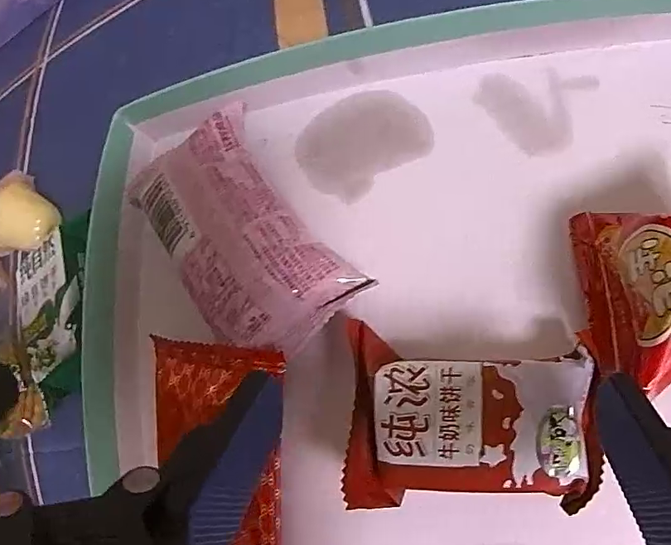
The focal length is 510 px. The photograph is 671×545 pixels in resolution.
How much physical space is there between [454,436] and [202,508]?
8.2 cm

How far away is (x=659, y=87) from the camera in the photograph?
6.31 inches

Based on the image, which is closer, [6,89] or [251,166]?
[251,166]

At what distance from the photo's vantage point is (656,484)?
0.225 feet

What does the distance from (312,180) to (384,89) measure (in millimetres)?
48

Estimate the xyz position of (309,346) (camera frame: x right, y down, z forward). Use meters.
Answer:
(-0.010, 0.027, 0.186)

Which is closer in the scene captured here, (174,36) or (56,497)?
(56,497)

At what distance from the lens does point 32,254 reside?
0.748 feet

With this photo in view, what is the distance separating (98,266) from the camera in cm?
20.3

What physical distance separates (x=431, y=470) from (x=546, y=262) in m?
0.08

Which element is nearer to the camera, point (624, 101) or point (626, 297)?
point (626, 297)

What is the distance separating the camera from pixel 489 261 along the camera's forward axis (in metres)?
0.17

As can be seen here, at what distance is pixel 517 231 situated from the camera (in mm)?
169

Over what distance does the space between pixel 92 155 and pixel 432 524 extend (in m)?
0.25

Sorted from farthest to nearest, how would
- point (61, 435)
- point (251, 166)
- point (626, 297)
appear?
1. point (61, 435)
2. point (251, 166)
3. point (626, 297)

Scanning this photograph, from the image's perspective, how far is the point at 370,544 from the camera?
0.16 meters

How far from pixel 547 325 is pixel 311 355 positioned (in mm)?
84

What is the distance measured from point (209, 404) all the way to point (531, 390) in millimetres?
107

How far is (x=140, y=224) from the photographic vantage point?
22.3 cm

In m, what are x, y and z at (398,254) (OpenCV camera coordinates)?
(0.023, -0.006, 0.182)

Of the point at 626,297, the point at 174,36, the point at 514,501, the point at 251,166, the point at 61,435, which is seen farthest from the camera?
the point at 174,36

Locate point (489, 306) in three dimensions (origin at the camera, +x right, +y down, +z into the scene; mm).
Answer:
(52, 12, 167)

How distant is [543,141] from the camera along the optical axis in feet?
0.57
